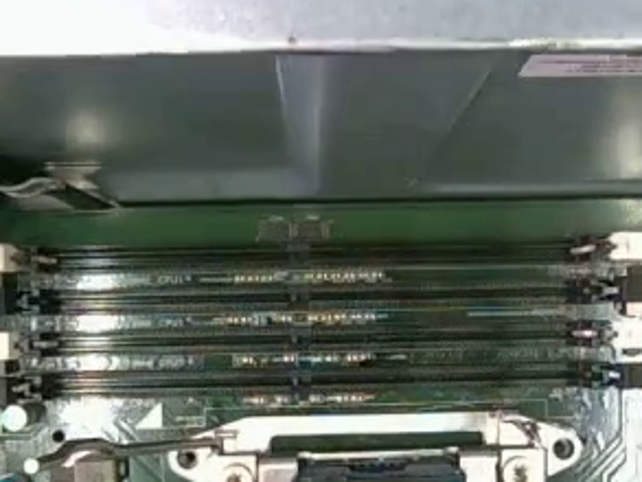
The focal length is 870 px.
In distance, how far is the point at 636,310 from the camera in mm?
205

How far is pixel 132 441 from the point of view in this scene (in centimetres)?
21.4

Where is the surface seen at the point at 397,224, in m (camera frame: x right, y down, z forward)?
(0.019, -0.004, 0.218)

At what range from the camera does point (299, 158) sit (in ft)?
0.571

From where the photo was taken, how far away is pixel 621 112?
141 mm

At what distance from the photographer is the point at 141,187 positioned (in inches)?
8.23

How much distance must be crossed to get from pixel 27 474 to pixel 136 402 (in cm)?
3.3

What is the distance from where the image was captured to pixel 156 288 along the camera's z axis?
0.707 ft

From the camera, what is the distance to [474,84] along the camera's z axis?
0.403 feet

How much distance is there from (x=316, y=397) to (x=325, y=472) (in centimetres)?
1.8

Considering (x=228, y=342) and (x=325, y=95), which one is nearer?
(x=325, y=95)

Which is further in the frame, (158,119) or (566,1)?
(158,119)

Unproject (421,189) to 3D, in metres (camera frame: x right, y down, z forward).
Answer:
(0.024, -0.012, 0.209)

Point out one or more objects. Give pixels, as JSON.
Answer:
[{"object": "thin wire lever", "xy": [139, 441]}]

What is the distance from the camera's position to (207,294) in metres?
0.216

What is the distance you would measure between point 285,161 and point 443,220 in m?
0.056

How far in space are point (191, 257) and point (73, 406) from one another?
0.155 feet

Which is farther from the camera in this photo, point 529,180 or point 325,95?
point 529,180
